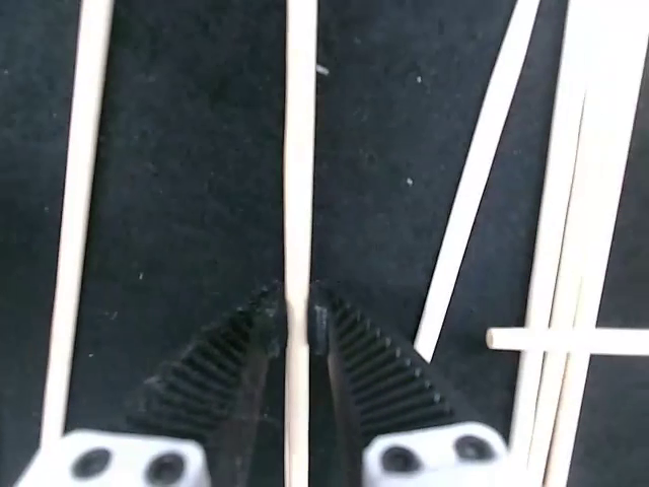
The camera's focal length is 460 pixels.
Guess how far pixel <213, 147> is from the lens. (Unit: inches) Around 4.6 in.
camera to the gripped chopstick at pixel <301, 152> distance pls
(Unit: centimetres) It's about 11.8 cm away.
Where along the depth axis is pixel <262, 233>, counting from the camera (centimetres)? I'd estimate 12.4 cm.
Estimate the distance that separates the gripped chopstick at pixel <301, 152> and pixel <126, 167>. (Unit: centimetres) ~4.6 cm
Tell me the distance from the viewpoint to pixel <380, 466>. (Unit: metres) About 0.075 m from the camera.
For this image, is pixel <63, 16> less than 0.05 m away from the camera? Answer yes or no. no
